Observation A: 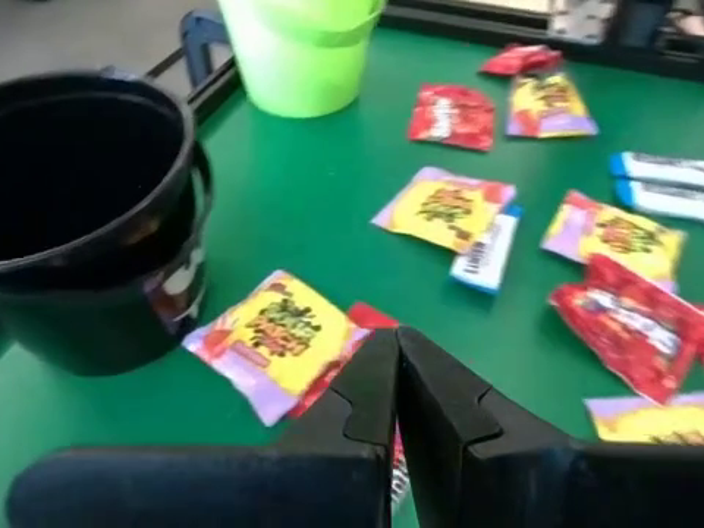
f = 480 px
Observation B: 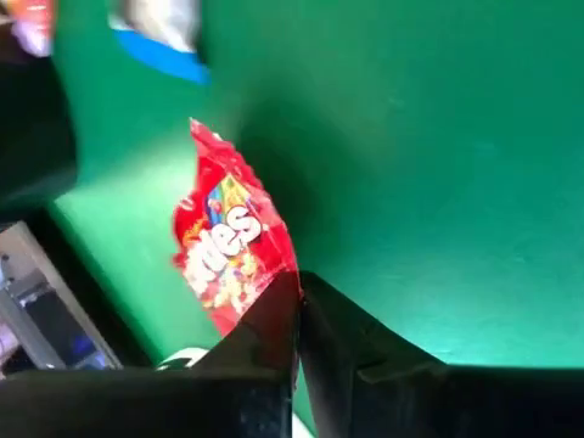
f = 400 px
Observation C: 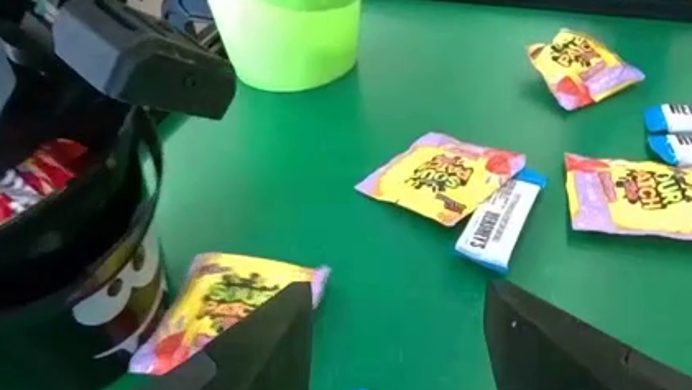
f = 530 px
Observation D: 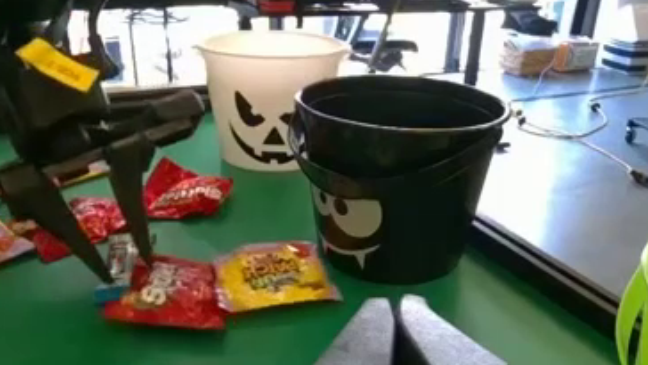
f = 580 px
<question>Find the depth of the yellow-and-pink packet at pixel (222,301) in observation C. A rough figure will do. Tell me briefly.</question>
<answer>About 27 centimetres from the camera.</answer>
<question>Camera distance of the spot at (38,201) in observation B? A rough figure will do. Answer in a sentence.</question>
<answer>I'd estimate 19 centimetres.</answer>
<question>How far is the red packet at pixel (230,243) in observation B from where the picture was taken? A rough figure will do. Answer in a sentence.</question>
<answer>I'd say 12 centimetres.</answer>
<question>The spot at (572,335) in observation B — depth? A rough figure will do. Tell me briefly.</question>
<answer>Looks like 9 centimetres.</answer>
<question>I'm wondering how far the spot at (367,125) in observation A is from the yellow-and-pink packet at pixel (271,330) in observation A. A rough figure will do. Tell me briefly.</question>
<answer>Best guess: 23 centimetres.</answer>
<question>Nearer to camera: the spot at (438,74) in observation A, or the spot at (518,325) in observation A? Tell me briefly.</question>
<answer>Closer: the spot at (518,325) in observation A</answer>
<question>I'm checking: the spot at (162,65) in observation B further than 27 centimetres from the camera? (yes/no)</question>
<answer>no</answer>
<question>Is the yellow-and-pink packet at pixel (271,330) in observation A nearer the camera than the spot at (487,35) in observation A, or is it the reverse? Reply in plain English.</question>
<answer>The yellow-and-pink packet at pixel (271,330) in observation A, I think.</answer>
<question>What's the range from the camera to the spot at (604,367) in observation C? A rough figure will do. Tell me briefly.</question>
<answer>Estimated at 7 centimetres.</answer>
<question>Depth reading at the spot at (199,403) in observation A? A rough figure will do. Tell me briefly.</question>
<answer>26 centimetres.</answer>
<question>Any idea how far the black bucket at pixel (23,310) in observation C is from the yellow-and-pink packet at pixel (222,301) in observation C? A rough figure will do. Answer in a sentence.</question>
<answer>My estimate is 10 centimetres.</answer>
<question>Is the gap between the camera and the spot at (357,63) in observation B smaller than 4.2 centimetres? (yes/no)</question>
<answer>no</answer>
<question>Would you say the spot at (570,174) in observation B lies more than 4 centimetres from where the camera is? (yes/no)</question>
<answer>yes</answer>
